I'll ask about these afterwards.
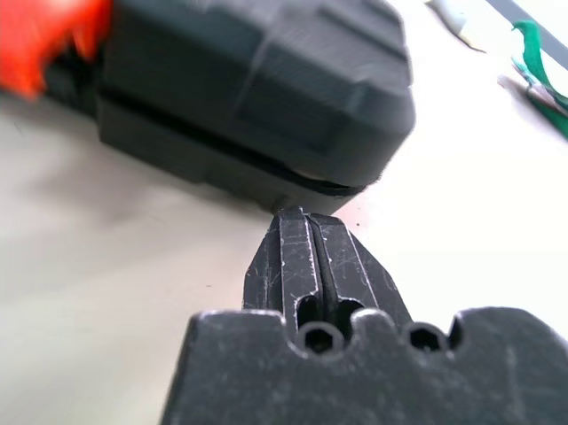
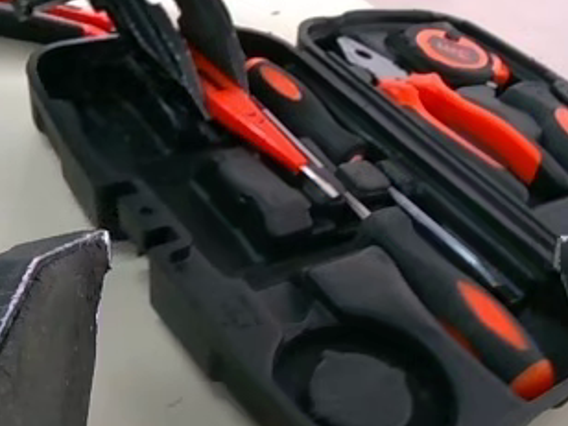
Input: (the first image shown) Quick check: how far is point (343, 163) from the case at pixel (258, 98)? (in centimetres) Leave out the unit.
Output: 3.8
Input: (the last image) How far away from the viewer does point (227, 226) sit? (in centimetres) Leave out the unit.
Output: 28.5
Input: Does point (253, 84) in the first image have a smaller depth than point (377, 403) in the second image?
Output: yes
